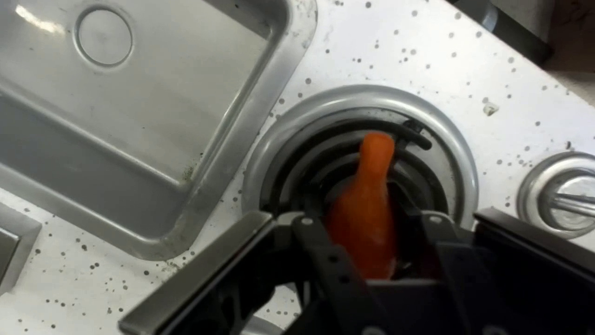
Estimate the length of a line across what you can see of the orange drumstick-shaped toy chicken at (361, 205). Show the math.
True size: about 2.8 cm
Edge pixels: (331, 206), (389, 205)
Apparent size = sqrt((389 - 331)^2 + (206 - 205)^2) = 58 px
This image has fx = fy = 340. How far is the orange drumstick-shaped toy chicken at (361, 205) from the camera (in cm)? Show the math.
Depth = focal length * true size / apparent size = 340 * 2.8 / 58 = 16.4 cm
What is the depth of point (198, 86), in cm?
24.5
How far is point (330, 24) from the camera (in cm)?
18.0
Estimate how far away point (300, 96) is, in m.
0.189
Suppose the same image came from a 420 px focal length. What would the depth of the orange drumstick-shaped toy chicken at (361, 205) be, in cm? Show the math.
Depth = focal length * true size / apparent size = 420 * 2.8 / 58 = 20.3 cm
